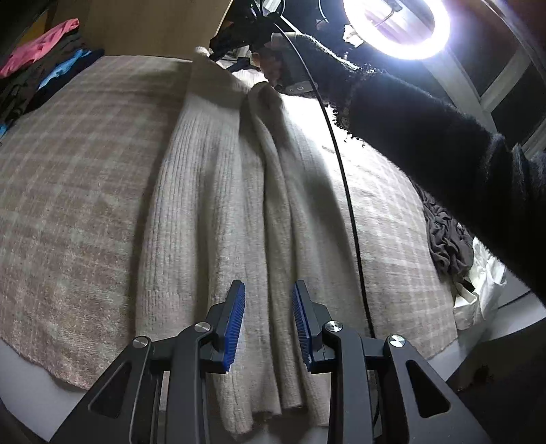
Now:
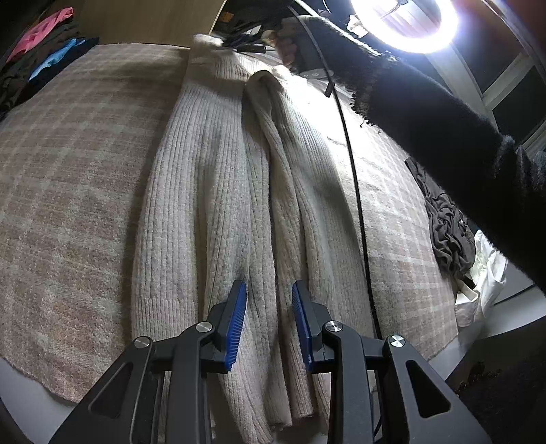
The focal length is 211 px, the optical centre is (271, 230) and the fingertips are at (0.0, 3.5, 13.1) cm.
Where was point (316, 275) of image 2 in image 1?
[303, 272]
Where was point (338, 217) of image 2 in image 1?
[328, 221]
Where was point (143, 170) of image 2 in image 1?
[149, 179]
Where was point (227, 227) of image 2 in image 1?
[224, 230]
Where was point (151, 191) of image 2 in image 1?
[157, 197]
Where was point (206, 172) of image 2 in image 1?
[206, 181]
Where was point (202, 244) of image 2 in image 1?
[202, 245]
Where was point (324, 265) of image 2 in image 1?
[312, 264]
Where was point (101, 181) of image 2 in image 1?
[111, 188]
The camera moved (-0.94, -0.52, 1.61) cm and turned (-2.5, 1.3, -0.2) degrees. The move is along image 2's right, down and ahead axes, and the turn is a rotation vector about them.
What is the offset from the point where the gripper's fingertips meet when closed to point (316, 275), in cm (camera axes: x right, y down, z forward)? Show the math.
In image 1: (303, 272)
Lens distortion: small
With the camera's turn undone = (303, 272) rotated by (2.5, -1.3, 0.2) degrees = (298, 262)
Shift in x = 298 − 316 = -18 px
Pixels from centre = 298 − 271 = 27 px
Depth = (focal length × move right − pixels from centre × move ahead) / shift = (211 × (-0.94) − 27 × 1.61) / (-18) = (-198.34 − 43.47) / (-18) = -241.81 / (-18) = 13.4 cm
Right of the camera ≈ 3.0 cm
Down from the camera ≈ 3.0 cm
From the fingertips = (right, down, depth) − fingertips = (3.0, 3.0, 13.4) − (0.0, 3.5, 13.1) = (3.0, -0.5, 0.3) cm
If I closed now, would that point be between the fingertips? maybe
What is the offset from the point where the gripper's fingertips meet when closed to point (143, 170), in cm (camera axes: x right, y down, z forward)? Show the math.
In image 1: (149, 179)
Lens distortion: too large to triangulate
Depth by eye ≈ 15.2 cm
Right of the camera ≈ -11.1 cm
Down from the camera ≈ -5.1 cm
From the fingertips = (right, down, depth) − fingertips = (-11.1, -5.1, 15.2) − (0.0, 3.5, 13.1) = (-11.1, -8.6, 2.1) cm
If I closed now, would that point be between the fingertips? no
